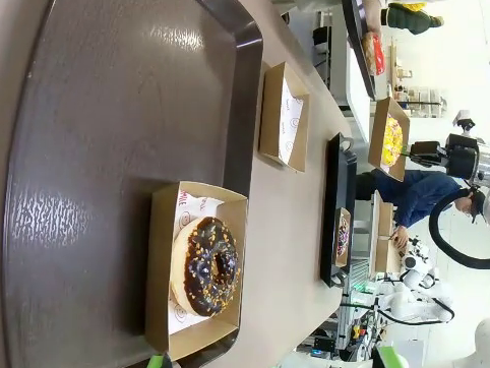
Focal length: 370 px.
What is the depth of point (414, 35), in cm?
418.2
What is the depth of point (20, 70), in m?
0.163
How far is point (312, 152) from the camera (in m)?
0.781
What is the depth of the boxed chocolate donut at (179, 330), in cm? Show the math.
Actual size ≈ 15.4 cm
Edge pixels: (189, 354), (200, 183)
Size in the image = √((200 − 189)² + (354 − 183)²) = 171 px
Depth = focal length × actual size / size in the image = 370 × 15.4 / 171 = 33.3 cm
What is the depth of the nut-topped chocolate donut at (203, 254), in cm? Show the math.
Actual size ≈ 9.0 cm
Edge pixels: (204, 218), (204, 315)
Size in the image = 315 − 218 = 97 px
Depth = focal length × actual size / size in the image = 370 × 9.0 / 97 = 34.3 cm
